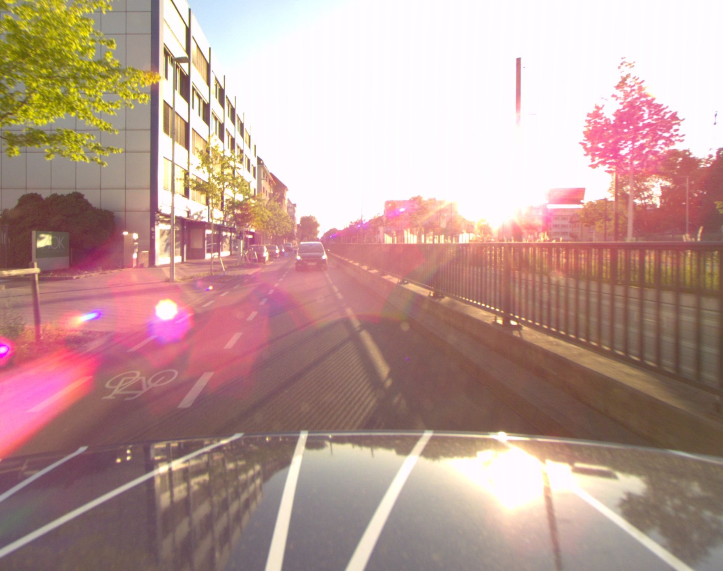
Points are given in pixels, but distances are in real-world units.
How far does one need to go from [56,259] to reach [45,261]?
66cm

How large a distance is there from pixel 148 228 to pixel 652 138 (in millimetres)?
21460

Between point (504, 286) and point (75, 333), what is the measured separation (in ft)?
23.4

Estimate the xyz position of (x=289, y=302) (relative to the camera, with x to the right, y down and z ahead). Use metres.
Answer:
(-2.06, 0.47, 10.14)

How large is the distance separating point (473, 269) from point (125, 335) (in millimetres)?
6220

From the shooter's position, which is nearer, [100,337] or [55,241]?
[100,337]

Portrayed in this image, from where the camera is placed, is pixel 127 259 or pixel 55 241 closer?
pixel 55 241

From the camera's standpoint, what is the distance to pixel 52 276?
13.2m

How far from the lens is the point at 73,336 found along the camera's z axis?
19.3 ft

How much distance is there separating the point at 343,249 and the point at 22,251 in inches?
702

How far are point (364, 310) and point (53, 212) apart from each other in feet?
51.8

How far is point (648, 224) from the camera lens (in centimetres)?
8559

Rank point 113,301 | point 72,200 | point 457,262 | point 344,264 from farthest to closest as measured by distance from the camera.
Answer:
point 344,264, point 72,200, point 113,301, point 457,262

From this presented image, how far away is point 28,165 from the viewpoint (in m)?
17.3

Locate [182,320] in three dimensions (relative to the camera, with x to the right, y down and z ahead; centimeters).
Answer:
(-413, 81, 801)

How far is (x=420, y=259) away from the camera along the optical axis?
8023mm

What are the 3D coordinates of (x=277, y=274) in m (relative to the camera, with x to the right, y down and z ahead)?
(-4.63, -0.61, 19.27)

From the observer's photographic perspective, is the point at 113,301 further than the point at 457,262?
Yes

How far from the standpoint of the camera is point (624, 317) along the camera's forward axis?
9954 millimetres

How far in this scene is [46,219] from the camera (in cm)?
1467

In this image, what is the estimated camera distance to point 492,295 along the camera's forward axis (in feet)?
16.6

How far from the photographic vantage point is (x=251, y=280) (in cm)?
1640

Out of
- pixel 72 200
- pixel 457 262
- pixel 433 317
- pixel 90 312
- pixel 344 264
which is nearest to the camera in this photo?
pixel 457 262
